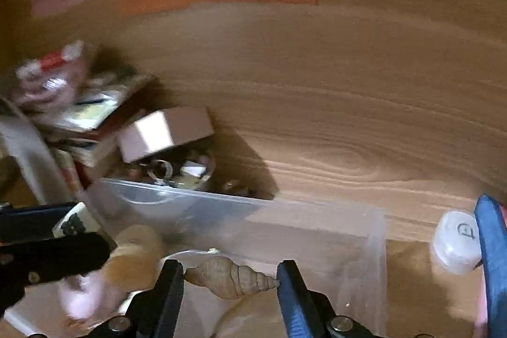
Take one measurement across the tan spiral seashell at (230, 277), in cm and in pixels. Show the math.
True span ~ 1.6 cm
Opposite edges: (222, 298), (237, 264)
Span in pixels = sqrt((237 - 222)**2 + (298 - 264)**2) = 37 px
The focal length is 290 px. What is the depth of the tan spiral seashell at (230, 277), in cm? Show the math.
Distance = focal length * true span / span in pixels = 290 * 1.6 / 37 = 12.5 cm
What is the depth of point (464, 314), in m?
0.182
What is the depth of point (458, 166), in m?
0.214
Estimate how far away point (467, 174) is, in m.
0.213
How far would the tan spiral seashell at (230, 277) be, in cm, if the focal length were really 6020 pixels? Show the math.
Distance = focal length * true span / span in pixels = 6020 * 1.6 / 37 = 260.3 cm
